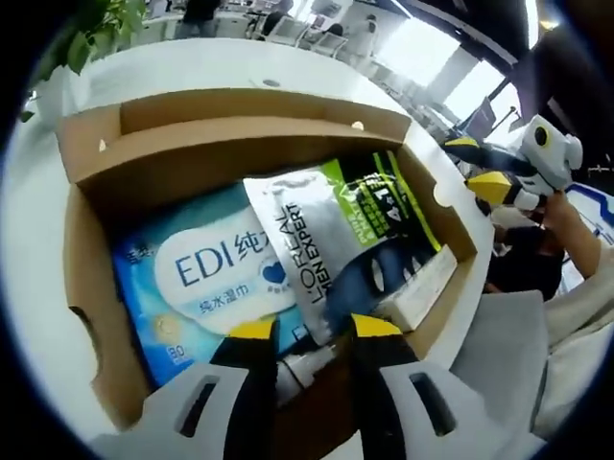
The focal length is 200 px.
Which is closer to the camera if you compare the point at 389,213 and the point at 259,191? the point at 259,191
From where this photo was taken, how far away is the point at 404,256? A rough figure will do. 0.16 metres
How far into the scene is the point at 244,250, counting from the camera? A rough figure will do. 0.12 metres
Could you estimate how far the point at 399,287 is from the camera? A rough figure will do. 0.15 metres
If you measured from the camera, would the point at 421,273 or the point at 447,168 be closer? the point at 421,273
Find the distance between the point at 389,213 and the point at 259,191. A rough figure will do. 0.11 metres
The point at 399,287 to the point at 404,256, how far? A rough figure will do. 0.03 metres
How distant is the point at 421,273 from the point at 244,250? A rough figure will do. 0.14 metres
